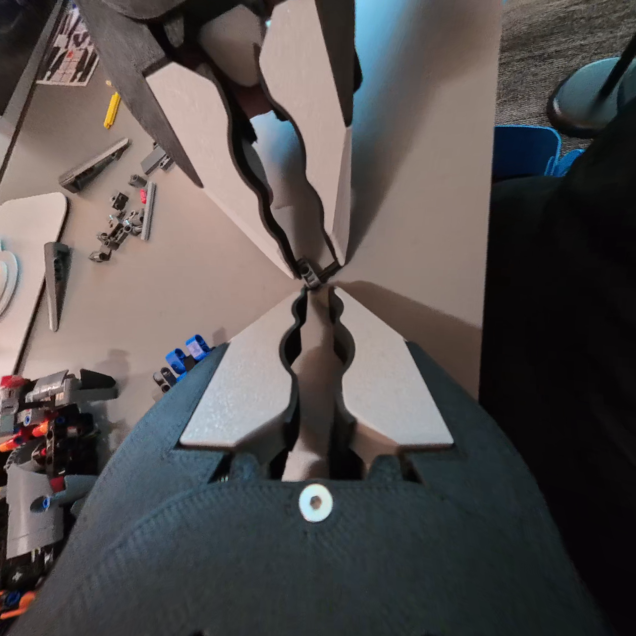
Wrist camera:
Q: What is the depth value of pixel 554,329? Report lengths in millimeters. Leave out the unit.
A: 147
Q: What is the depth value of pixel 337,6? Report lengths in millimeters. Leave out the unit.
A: 90
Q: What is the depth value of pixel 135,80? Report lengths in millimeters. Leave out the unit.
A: 103
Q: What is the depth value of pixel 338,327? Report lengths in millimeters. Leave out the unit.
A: 103
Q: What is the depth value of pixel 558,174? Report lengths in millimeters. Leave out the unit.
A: 566
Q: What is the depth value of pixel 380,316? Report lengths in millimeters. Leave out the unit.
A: 142
